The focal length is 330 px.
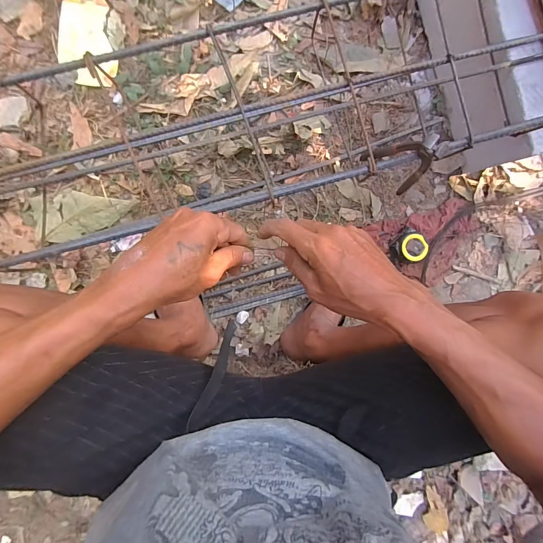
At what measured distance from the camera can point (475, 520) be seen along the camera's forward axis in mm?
780

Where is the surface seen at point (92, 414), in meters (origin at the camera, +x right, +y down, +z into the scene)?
(-0.183, 0.145, 0.380)

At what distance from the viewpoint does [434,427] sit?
1.352 feet

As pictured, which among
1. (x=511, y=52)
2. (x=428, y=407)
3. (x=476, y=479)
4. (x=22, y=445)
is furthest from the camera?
(x=476, y=479)

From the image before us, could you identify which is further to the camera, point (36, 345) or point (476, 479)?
point (476, 479)

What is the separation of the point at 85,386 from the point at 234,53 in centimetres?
63.4

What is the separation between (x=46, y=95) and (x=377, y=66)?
66.0 cm

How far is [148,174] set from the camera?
677 millimetres

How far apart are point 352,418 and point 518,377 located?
0.196m

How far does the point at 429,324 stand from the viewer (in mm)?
301

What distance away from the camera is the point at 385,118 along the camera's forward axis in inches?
25.91

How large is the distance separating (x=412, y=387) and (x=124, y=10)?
0.838 m

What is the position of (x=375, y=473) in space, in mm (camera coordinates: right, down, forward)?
(128, 239, 416)

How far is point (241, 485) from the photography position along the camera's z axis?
1.162ft

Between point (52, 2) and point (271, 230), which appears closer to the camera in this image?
point (271, 230)

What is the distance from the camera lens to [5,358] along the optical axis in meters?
0.263

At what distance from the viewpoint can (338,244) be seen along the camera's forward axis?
321 millimetres

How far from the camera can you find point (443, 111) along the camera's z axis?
25.32 inches

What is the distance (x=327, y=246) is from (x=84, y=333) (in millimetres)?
215

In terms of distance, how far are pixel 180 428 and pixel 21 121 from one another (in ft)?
2.060

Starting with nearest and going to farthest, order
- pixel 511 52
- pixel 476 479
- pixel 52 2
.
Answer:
1. pixel 511 52
2. pixel 52 2
3. pixel 476 479

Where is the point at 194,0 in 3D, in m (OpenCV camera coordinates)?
(-0.151, -0.543, 0.626)
